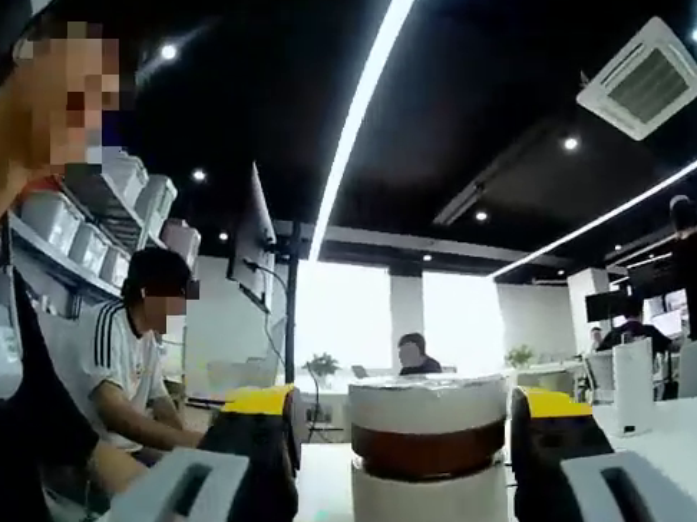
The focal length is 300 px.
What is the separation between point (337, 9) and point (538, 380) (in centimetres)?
412.3

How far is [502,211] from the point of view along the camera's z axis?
140.64 inches

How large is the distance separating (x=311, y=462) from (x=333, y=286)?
13.268 feet

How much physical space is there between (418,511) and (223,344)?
424.1cm

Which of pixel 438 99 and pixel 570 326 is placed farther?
pixel 570 326

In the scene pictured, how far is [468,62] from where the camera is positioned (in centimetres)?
175.8

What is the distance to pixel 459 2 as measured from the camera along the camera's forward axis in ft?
4.310

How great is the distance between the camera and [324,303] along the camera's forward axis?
443.2 centimetres

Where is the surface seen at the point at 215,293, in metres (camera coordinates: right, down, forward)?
(-1.918, 0.456, 4.049)

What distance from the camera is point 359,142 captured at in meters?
2.737

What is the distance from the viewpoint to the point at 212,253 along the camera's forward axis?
4267 mm

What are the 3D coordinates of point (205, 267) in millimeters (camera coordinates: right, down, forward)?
(-2139, 100, 4170)

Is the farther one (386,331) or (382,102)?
(386,331)

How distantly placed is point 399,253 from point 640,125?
12.958 ft

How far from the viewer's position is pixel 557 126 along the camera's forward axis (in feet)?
6.888

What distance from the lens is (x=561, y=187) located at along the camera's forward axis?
2.891 meters

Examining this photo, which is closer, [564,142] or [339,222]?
[564,142]
